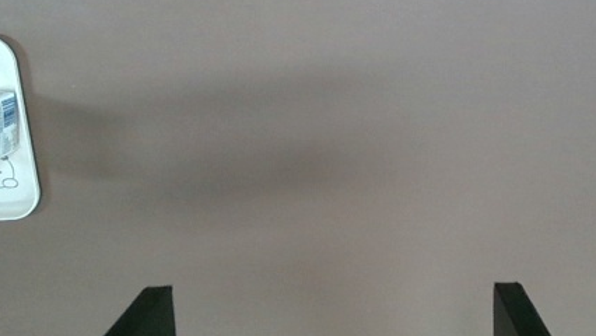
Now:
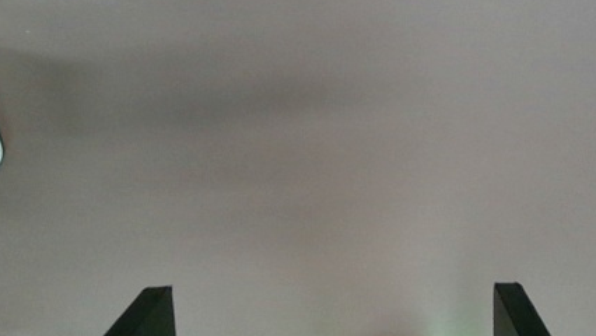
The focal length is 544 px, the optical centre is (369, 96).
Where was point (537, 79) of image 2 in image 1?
[523, 127]
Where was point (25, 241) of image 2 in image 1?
[50, 283]
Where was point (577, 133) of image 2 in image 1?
[562, 178]
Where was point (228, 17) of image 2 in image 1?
[248, 73]
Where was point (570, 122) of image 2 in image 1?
[555, 168]
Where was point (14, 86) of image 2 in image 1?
[56, 134]
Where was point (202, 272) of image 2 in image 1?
[213, 315]
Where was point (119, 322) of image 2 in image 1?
on the gripper
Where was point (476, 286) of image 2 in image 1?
[476, 331]
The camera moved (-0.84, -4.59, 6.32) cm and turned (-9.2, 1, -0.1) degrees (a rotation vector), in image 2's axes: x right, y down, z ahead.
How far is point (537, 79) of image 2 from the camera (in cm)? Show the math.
Match in image 1: (523, 127)
Lens distortion: small
Corrected for the turn = (523, 127) rotated by (9.2, -1, 0.1) degrees = (513, 40)
Disparity in y = 40 - 79 = -39 px
Pixels from centre = 40 - 96 = -56 px
Depth = (focal length * move down - pixels from centre * move ahead) / disparity = (544 * (-4.59) - (-56) * 6.32) / (-39) = (-2496.96 - (-353.92)) / (-39) = -2143.04 / (-39) = 54.9 cm
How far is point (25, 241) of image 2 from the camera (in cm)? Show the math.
Match in image 1: (50, 283)
Lens distortion: small
Corrected for the turn = (50, 283) rotated by (9.2, -1, 0.1) degrees = (50, 191)
Disparity in y = 191 - 241 = -50 px
Pixels from centre = 191 - 96 = 95 px
Depth = (focal length * move down - pixels from centre * move ahead) / disparity = (544 * (-4.59) - 95 * 6.32) / (-50) = (-2496.96 - 600.4) / (-50) = -3097.36 / (-50) = 61.9 cm
